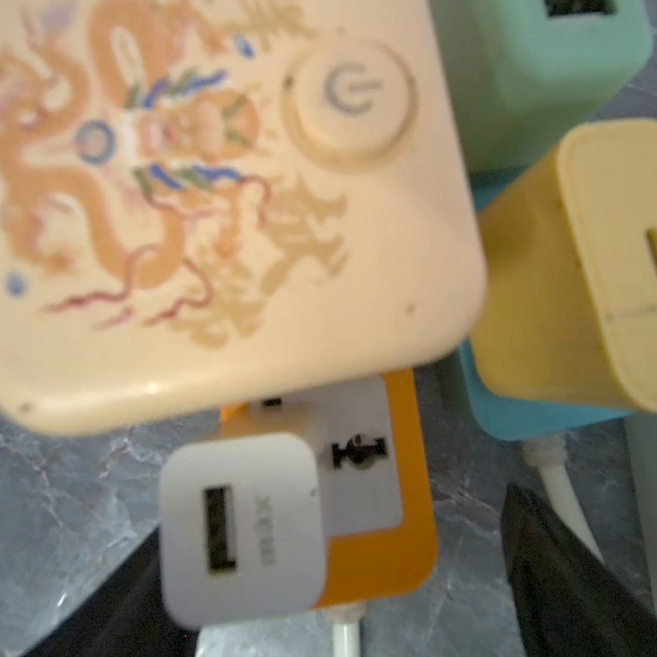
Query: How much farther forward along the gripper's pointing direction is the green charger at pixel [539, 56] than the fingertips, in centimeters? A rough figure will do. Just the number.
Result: 1
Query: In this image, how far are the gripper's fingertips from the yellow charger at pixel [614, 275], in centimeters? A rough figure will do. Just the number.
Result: 7
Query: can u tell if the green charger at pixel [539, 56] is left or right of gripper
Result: right
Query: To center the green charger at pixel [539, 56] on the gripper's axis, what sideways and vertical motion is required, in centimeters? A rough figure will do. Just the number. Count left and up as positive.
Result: (-3, 9)
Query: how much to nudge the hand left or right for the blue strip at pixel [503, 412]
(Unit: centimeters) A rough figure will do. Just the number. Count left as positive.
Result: -4
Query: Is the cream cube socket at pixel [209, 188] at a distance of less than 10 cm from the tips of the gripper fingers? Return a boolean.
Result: True
